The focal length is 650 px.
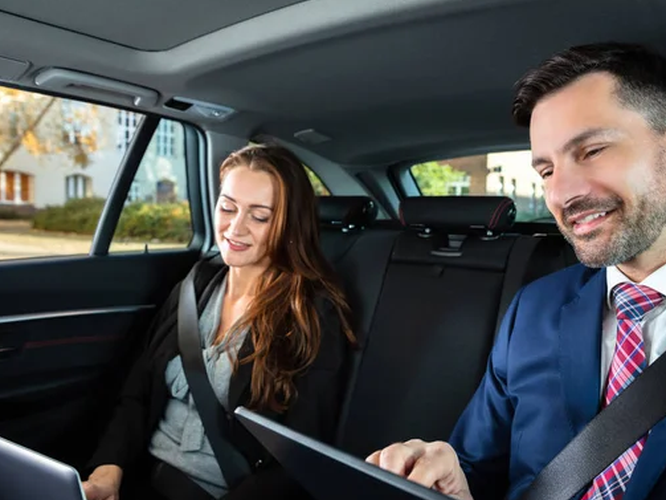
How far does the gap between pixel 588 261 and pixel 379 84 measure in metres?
1.25

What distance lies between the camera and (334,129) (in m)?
2.80

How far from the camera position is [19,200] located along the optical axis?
3.01 metres

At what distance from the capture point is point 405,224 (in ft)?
7.37

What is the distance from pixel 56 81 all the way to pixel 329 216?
104 cm

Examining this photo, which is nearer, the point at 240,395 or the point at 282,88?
the point at 240,395

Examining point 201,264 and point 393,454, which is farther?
point 201,264

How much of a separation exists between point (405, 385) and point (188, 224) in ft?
4.70

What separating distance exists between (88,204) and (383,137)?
1.30 m

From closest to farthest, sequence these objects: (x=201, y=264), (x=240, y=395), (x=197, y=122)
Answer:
(x=240, y=395), (x=201, y=264), (x=197, y=122)

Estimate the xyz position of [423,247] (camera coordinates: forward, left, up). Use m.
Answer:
(2.17, -0.30, 0.01)

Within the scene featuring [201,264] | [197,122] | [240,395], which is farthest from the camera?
[197,122]

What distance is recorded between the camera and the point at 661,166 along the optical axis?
1120 mm

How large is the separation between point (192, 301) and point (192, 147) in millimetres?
1012

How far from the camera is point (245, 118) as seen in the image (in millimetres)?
2614

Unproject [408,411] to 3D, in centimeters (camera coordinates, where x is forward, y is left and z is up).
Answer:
(191, -22, -48)

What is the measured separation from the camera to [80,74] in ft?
6.61

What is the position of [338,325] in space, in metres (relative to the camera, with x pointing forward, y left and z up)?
(1.96, -0.02, -0.23)

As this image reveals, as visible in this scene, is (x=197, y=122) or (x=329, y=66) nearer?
(x=329, y=66)

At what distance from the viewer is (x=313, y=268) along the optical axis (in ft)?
6.45

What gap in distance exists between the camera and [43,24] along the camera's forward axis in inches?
70.3

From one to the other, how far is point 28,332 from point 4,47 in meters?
0.92

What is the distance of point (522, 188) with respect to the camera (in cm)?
282
